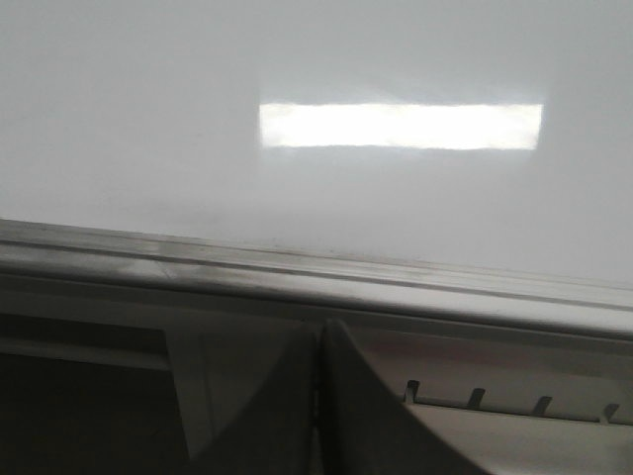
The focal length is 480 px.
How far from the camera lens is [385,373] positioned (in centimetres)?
26.6

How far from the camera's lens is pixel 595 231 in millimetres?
197

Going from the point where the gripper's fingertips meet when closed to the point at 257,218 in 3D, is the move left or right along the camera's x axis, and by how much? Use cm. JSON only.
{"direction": "left", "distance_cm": 2.7}

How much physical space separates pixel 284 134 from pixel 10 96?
0.12m

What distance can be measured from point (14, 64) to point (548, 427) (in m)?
0.37

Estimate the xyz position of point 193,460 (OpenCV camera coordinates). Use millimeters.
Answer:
(-17, 31, 65)

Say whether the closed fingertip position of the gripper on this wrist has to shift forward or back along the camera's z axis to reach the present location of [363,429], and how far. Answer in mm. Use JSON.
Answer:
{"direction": "back", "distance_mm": 46}

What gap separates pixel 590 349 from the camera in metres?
0.19

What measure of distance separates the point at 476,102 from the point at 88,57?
17.1 cm

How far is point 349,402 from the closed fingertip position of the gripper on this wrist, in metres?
0.04

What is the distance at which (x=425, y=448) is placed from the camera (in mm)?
66

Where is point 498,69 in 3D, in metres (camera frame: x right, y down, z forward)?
(0.077, -0.068, 0.210)

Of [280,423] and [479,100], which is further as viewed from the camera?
[479,100]

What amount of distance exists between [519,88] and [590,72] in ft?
0.10

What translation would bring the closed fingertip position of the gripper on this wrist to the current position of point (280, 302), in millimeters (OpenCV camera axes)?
(-16, -2, 72)

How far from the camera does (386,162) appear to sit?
204 mm

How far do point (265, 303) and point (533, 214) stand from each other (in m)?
0.11

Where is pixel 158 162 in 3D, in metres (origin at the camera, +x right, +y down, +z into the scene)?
(-0.069, -0.027, 0.207)

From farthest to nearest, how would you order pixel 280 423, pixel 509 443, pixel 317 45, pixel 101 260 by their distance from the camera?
1. pixel 509 443
2. pixel 317 45
3. pixel 101 260
4. pixel 280 423

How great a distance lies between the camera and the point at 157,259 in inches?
7.65

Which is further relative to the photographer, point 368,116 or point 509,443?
point 509,443

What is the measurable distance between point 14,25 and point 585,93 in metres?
0.25

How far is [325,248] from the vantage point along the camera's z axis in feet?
0.65

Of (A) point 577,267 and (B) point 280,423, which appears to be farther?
(A) point 577,267

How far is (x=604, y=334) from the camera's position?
0.18 m

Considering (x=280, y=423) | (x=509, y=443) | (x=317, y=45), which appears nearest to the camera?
(x=280, y=423)

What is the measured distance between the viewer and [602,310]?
0.18m
